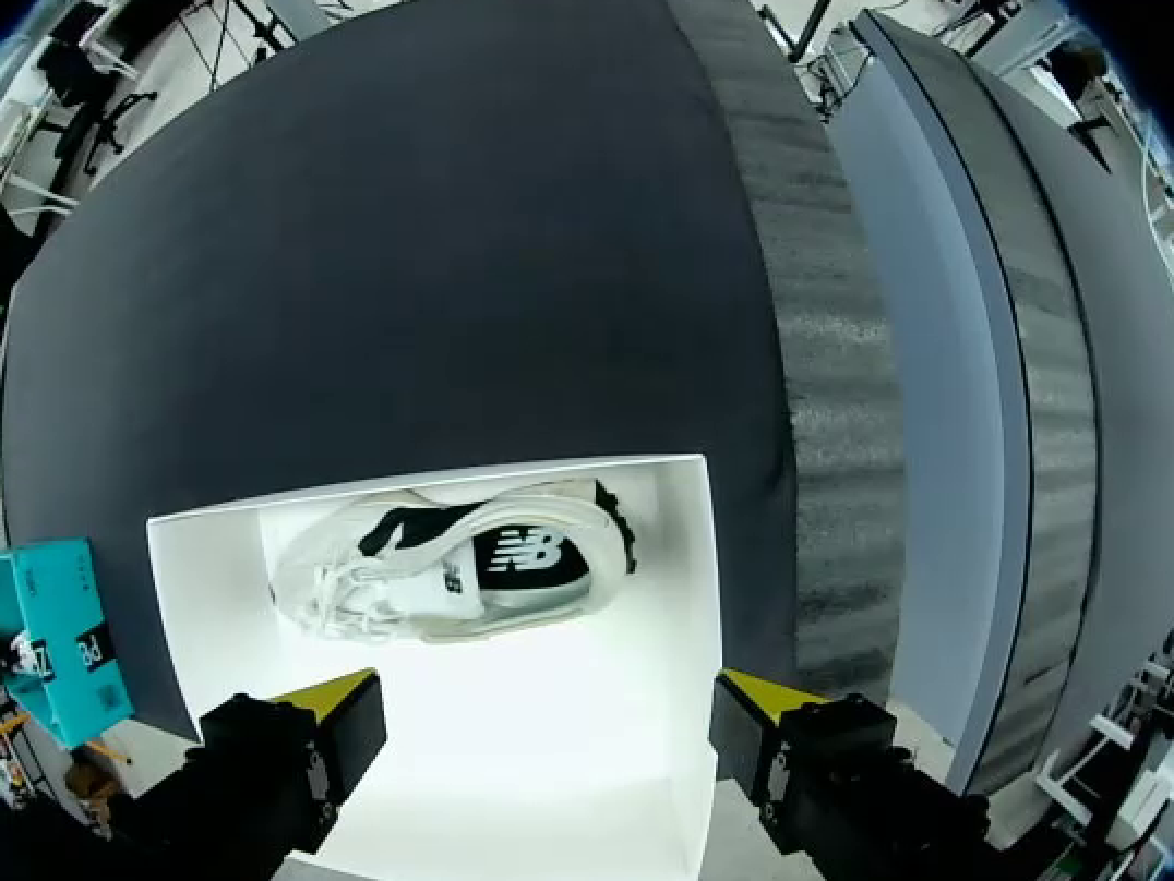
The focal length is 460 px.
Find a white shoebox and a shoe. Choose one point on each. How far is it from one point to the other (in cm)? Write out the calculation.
White shoebox: at (542, 766), depth ≈ 37.9 cm
Shoe: at (402, 563), depth ≈ 29.1 cm
Difference in the image plane ≈ 22.3 cm
Depth difference = 37.9 - 29.1 = 8.8 cm
Total distance = sqrt(difference in the image plane^2 + depth difference^2) = sqrt(22.3^2 + 8.8^2) = 24.0 cm
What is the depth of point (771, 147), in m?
0.31
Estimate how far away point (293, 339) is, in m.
0.36
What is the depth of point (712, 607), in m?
0.21
